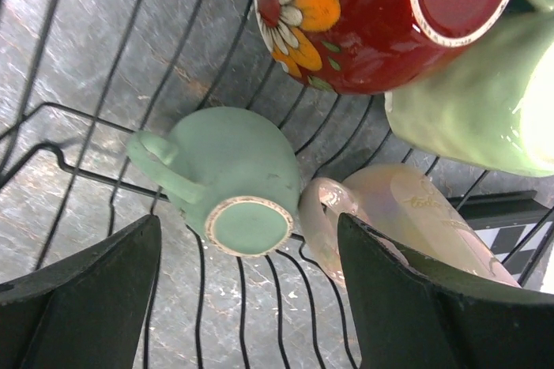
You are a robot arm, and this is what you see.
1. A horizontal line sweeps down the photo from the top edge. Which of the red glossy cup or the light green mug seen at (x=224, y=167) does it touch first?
The red glossy cup.
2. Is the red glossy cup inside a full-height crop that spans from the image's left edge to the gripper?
No.
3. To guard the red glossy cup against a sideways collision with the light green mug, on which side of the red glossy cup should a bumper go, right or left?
Left.
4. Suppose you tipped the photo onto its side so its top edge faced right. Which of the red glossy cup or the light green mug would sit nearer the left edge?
The light green mug.
